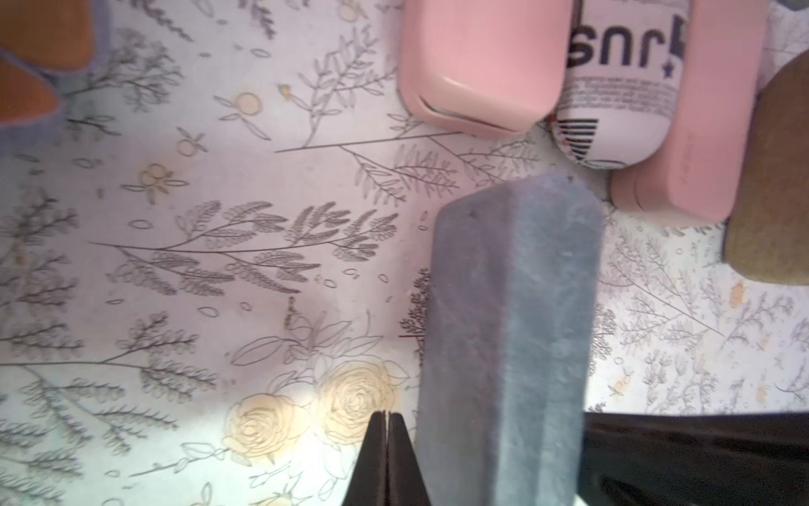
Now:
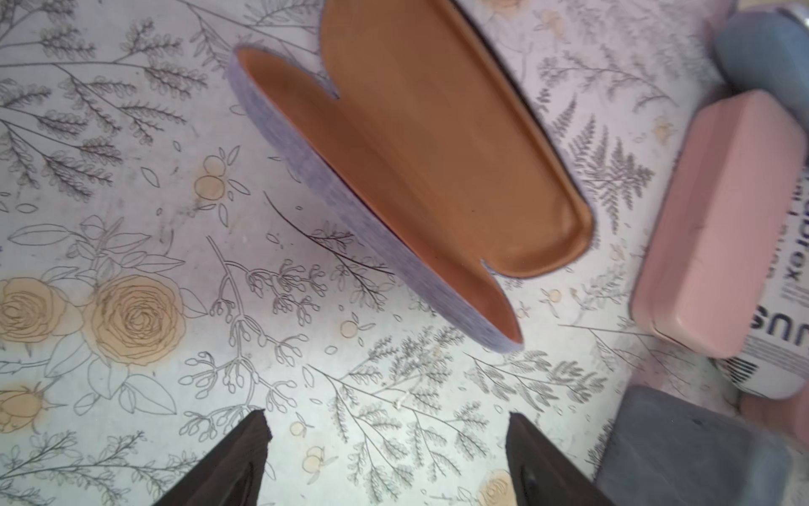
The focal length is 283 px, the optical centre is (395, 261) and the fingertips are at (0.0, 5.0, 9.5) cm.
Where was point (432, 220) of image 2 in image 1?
out of view
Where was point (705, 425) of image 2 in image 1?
[477, 212]
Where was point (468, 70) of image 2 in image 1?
out of view
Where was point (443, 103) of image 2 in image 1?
out of view
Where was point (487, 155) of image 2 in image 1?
out of view
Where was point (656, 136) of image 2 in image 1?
out of view
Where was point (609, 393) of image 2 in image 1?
[408, 234]
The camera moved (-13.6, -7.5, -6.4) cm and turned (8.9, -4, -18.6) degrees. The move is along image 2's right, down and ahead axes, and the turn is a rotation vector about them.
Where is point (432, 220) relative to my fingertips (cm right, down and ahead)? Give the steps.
In image 1: out of view, so can't triangulate
Depth ~ 14.9 cm
Right of the camera ~ 1.9 cm
Down from the camera ~ -2.0 cm
From the fingertips = (right, down, depth) - fingertips = (1.9, -2.0, 14.9) - (0.0, 5.0, 9.5) = (1.9, -7.0, 5.4) cm
Is that point where the fingertips would close? no
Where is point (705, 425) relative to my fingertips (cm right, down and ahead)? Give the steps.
In image 1: (477, 212)
Lens distortion: small
Without the rotation = (477, 212) rotated by (-8.9, 4, 18.6) degrees = (502, 287)
Shift in x = 502 - 705 = -203 px
Pixels from centre = 502 - 395 = 107 px
Depth = (focal length * move right - pixels from centre * move ahead) / shift = (283 * (-13.6) - 107 * (-6.4)) / (-203) = (-3848.8 - (-684.8)) / (-203) = -3164 / (-203) = 15.6 cm
Right of the camera ~ 17.2 cm
Down from the camera ~ 8.4 cm
From the fingertips = (right, down, depth) - fingertips = (17.2, 8.4, 15.6) - (0.0, 5.0, 9.5) = (17.2, 3.4, 6.1) cm
Is that point where the fingertips would close? no
